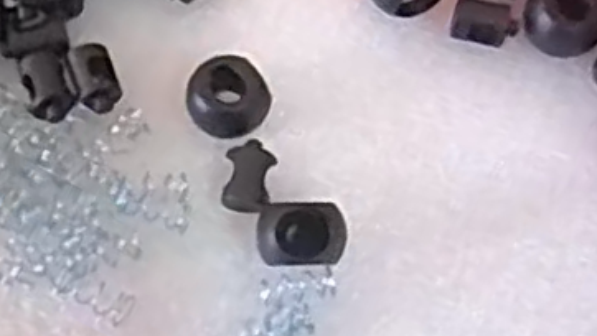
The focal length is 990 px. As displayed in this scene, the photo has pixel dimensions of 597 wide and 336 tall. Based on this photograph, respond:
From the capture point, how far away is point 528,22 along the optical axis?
22.2cm

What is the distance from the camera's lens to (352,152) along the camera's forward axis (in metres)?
0.213

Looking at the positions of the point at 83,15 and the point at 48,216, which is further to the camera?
the point at 83,15

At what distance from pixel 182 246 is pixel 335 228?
33 mm

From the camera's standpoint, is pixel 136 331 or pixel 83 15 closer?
pixel 136 331

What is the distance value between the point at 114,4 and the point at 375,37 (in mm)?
61

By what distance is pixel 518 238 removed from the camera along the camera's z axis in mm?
207

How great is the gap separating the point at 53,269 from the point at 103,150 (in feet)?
0.089

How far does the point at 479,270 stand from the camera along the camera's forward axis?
20.4 centimetres

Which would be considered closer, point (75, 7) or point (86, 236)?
point (86, 236)

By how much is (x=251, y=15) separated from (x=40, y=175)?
61mm

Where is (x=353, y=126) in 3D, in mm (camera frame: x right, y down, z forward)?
(12, -9, 216)

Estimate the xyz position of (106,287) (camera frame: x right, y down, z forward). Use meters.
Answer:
(-0.039, 0.024, 0.200)

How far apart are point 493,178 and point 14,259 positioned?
0.102 metres

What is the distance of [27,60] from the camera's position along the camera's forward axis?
21.2cm

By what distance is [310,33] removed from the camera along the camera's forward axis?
0.745 feet

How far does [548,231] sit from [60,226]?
0.102 meters

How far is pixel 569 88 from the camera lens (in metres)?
0.222

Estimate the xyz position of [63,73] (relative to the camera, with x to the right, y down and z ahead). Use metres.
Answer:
(-0.051, -0.021, 0.213)

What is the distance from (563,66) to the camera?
223 millimetres

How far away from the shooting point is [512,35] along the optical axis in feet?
0.732
